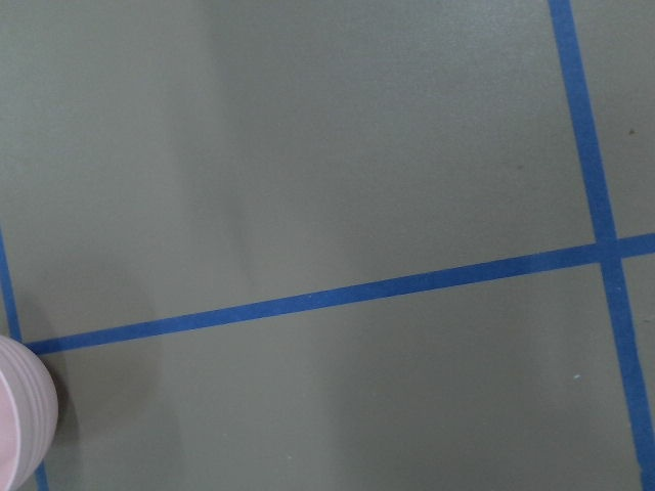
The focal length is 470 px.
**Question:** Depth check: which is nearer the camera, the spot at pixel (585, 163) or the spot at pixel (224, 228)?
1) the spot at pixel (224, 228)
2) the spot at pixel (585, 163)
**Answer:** 2

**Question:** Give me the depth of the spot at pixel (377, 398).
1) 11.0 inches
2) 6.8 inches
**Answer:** 1

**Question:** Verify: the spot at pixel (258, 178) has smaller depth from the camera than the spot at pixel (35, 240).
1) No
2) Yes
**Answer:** 2

